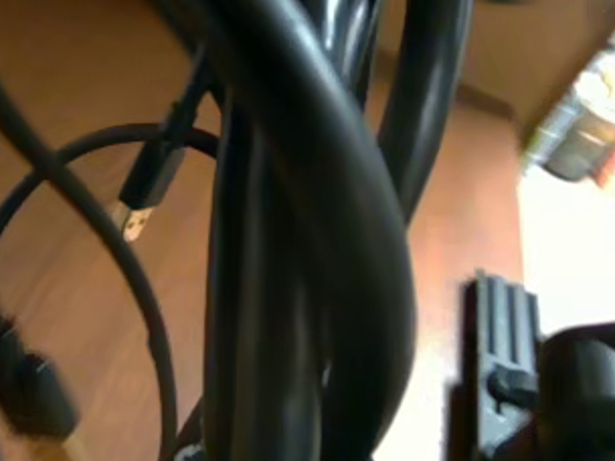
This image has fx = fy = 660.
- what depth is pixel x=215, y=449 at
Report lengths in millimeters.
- 67 mm.
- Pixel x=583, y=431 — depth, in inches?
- 13.9 in.
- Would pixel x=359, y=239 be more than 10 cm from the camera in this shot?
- No.
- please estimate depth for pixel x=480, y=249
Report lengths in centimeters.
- 65.5 cm.
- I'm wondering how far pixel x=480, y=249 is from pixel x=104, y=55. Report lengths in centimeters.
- 43.0 cm.
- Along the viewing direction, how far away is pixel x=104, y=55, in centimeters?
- 66.4 cm.
